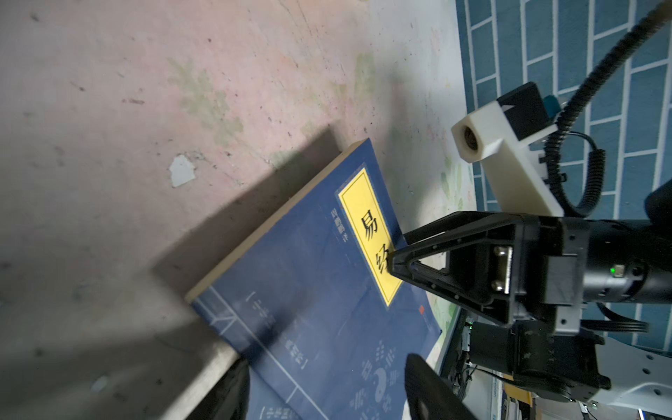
[request] How far is point <57, 367> from where the picture was taken? Answer in inches. Write numbers in words.
[reply] Three inches
[request] Give me the range from the camera to point <355, 63>. Answer in inches. Write numbers in words.
[reply] Seven inches
[request] Q: distance between point <57, 367> and point <562, 370>? Answer in inches. Write numbers in words.
[reply] Seventeen inches
[request] Estimate the real-world distance between point <203, 301> and point <233, 41>. Answer in inches. Write numbers in words.
[reply] Four inches
